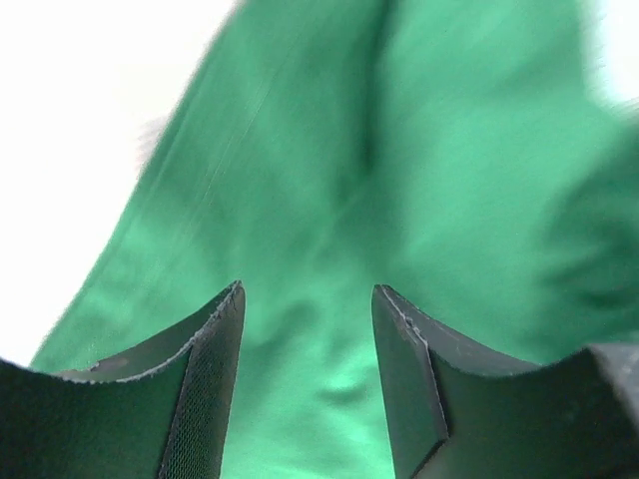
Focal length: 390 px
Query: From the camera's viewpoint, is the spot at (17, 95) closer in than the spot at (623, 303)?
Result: yes
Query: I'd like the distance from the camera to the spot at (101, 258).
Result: The estimated depth of the spot at (101, 258) from the camera is 16.6cm.
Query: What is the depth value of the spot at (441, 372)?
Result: Seen from the camera, the spot at (441, 372) lies at a depth of 7.2cm.
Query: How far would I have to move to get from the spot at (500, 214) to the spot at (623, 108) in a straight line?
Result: The distance from the spot at (500, 214) to the spot at (623, 108) is 7.1cm.
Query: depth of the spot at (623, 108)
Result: From the lens, the spot at (623, 108) is about 17.1cm away.
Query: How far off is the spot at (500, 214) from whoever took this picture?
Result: Along the camera's viewing axis, the spot at (500, 214) is 17.4cm out.
